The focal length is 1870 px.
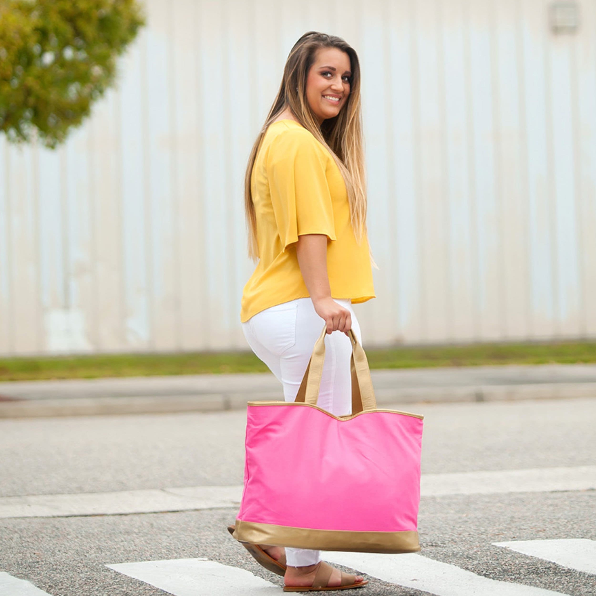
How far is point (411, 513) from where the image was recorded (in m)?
5.82

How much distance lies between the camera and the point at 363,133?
21.8 ft

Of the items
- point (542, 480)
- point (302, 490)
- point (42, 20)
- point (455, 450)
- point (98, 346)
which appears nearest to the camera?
point (302, 490)

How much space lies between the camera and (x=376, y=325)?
36.4 metres

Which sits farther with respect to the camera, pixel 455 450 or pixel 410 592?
pixel 455 450

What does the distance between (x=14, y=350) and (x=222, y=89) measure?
21.1ft

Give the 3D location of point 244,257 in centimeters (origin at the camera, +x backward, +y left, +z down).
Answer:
(-3622, 103, -79)

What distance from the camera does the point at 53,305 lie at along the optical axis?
35.5m

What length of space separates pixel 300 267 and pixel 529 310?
3106cm

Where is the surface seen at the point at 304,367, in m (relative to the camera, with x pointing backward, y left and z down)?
(-6.27, -0.02, 0.23)

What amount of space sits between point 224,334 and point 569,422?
782 inches

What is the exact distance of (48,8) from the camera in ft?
74.1

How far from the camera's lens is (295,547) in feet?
18.8

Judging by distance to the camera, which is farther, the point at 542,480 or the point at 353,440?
the point at 542,480

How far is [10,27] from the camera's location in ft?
69.1

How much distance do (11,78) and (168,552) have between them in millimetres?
15142

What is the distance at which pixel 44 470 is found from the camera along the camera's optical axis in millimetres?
12449

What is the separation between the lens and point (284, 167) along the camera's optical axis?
611 cm

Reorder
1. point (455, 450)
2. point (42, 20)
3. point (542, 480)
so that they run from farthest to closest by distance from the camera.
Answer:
point (42, 20)
point (455, 450)
point (542, 480)

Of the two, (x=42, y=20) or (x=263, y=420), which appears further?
(x=42, y=20)

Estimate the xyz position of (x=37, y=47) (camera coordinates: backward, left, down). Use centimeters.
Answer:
(-2296, 320, -308)

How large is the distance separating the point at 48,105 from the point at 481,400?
22.4ft

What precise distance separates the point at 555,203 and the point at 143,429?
70.0 feet
